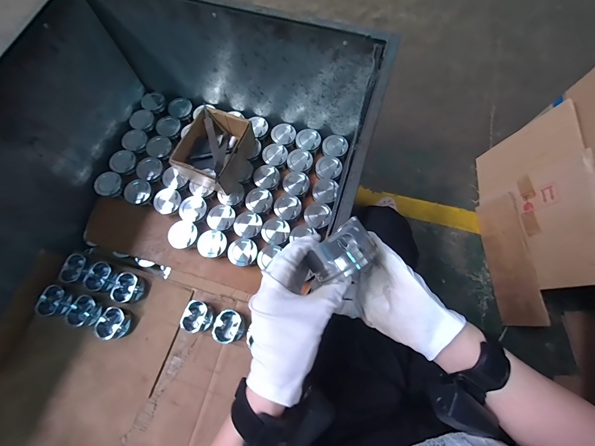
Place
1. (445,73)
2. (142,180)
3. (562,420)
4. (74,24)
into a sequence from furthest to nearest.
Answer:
1. (445,73)
2. (142,180)
3. (74,24)
4. (562,420)

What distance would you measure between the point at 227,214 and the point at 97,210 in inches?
15.12

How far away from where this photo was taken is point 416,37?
4.737 ft

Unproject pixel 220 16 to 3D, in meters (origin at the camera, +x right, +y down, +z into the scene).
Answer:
(-0.164, -0.440, 0.598)

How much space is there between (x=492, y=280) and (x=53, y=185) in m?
1.435

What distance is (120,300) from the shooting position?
73.3cm

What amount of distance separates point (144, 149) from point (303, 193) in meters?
0.502

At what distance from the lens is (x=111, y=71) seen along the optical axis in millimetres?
758

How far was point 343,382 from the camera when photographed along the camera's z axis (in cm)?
39.7

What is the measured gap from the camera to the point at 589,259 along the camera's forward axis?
78.2 centimetres

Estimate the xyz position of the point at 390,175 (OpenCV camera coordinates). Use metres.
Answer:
(0.414, -0.209, 1.251)

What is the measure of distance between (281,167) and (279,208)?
0.473ft

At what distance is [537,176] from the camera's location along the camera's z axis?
0.949 m

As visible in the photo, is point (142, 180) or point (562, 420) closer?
point (562, 420)

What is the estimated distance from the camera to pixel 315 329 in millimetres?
263

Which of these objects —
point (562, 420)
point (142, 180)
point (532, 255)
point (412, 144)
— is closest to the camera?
point (562, 420)

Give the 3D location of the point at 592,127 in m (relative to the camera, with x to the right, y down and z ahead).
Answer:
(0.873, -0.284, 0.834)

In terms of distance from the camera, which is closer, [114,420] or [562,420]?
[562,420]

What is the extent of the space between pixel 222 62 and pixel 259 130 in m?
0.209

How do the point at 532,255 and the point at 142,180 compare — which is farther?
the point at 532,255

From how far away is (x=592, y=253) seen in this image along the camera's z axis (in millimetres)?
777

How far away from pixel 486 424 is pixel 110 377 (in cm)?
79.0

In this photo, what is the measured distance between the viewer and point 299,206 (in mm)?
771
